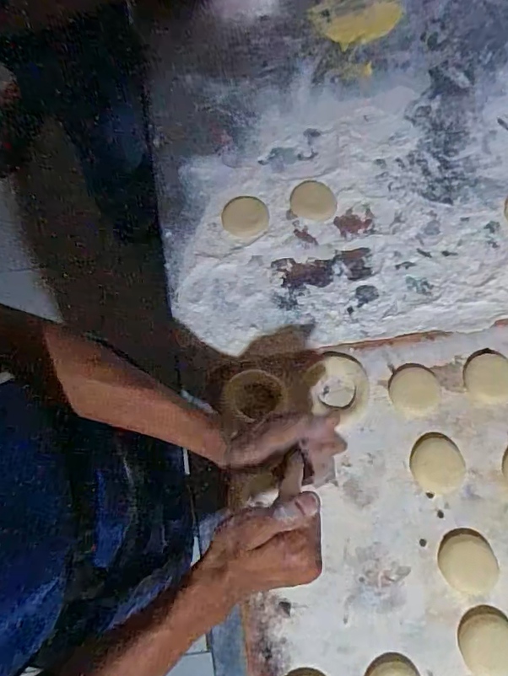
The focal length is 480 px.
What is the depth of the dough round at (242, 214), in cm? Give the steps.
Endpoints: (220, 217), (269, 217)
True size ≈ 6.3 cm
Size in pixels = 269 - 220 = 49 px
Depth = focal length · true size / size in pixels = 480 · 6.3 / 49 = 61.7 cm
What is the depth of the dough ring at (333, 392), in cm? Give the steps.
Endpoints: (341, 352), (342, 425)
True size ≈ 8.4 cm
Size in pixels = √((342 - 341)² + (425 - 352)²) = 73 px
Depth = focal length · true size / size in pixels = 480 · 8.4 / 73 = 55.2 cm
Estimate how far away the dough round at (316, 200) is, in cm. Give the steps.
Endpoints: (289, 200), (336, 200)
True size ≈ 6.2 cm
Size in pixels = 336 - 289 = 47 px
Depth = focal length · true size / size in pixels = 480 · 6.2 / 47 = 63.3 cm
